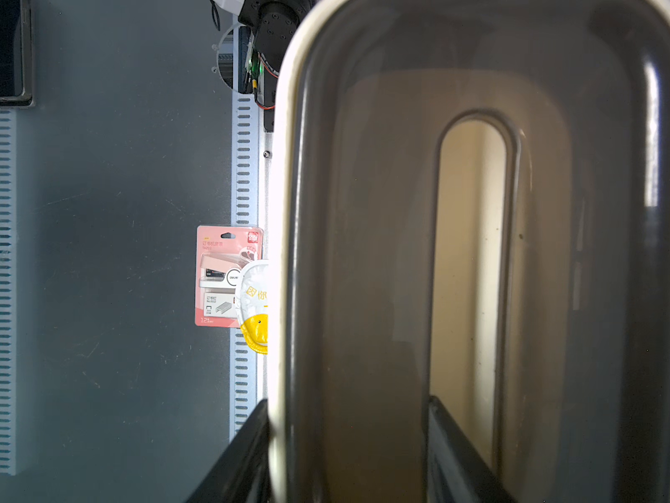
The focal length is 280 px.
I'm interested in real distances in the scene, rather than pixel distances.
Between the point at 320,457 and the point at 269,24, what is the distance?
1.165 feet

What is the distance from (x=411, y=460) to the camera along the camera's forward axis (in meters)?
0.085

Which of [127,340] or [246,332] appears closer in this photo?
[246,332]

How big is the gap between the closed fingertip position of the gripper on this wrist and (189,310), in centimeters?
39.2

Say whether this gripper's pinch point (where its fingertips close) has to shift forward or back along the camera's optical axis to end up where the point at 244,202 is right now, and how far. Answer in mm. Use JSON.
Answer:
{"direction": "forward", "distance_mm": 318}

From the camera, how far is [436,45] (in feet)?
0.248

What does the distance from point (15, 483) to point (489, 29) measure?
75.2 centimetres

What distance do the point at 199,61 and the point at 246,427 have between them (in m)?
0.489

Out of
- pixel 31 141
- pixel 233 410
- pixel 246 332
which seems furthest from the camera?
pixel 31 141

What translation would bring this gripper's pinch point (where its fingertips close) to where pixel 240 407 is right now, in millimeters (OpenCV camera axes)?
(-142, 161, 319)

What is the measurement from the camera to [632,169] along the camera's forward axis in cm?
7.3

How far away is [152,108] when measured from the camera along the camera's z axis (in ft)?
1.404

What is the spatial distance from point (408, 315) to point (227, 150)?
40.6cm

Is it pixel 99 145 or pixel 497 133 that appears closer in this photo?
pixel 497 133

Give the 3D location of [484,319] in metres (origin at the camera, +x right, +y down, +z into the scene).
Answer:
(0.049, 0.021, 0.090)

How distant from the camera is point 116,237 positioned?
0.432m

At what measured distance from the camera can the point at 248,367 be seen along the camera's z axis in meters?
0.412

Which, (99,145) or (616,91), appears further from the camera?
(99,145)

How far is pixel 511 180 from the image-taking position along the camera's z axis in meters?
0.084

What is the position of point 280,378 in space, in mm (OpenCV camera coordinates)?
(-14, 32, 75)

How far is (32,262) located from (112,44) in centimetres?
33.0

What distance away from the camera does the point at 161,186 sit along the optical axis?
1.396 feet

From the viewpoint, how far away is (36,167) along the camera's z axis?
44.5cm

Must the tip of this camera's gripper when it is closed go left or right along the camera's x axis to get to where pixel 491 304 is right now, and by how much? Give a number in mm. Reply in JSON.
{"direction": "right", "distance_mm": 47}

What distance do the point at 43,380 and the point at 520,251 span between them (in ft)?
2.110

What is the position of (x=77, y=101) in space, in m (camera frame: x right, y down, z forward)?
(-0.387, -0.210, 0.440)

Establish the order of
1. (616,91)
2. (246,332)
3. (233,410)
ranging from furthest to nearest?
(233,410)
(246,332)
(616,91)
